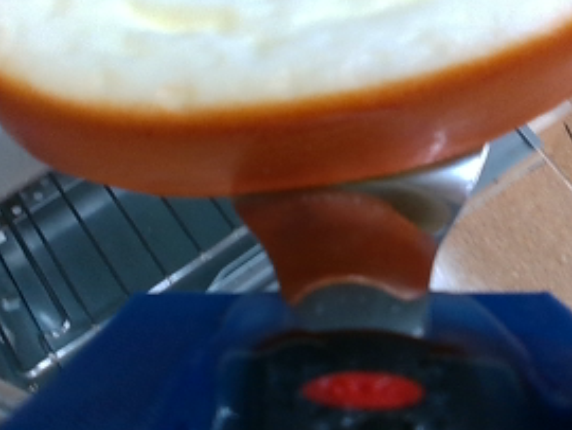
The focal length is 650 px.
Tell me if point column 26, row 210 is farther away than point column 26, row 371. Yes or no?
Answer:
yes
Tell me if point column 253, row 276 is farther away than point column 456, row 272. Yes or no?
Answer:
no
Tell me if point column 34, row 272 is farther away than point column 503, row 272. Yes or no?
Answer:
no
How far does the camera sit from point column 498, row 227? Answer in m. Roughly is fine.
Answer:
0.41 m
